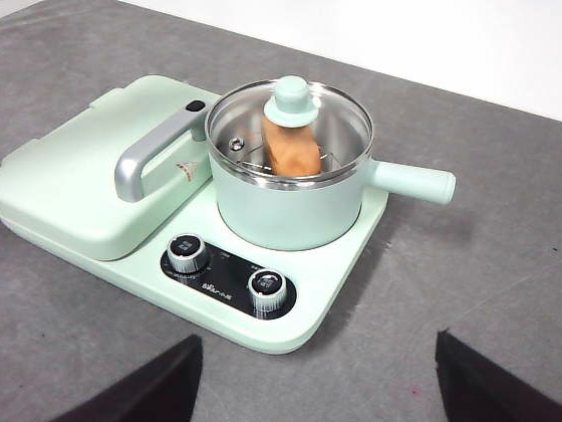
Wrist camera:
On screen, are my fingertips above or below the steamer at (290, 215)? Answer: below
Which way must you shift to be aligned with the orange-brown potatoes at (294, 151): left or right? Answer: left
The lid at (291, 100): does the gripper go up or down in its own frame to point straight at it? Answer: up
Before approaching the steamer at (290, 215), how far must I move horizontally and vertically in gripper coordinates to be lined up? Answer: left by 2.4 centimetres, down by 5.2 centimetres
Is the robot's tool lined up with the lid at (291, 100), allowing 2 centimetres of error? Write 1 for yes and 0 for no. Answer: 0
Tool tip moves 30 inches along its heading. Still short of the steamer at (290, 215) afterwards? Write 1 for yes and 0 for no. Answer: 0
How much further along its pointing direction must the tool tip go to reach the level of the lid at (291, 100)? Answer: ~30.3 centimetres
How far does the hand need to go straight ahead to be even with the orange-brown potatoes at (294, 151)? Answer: ~31.6 centimetres
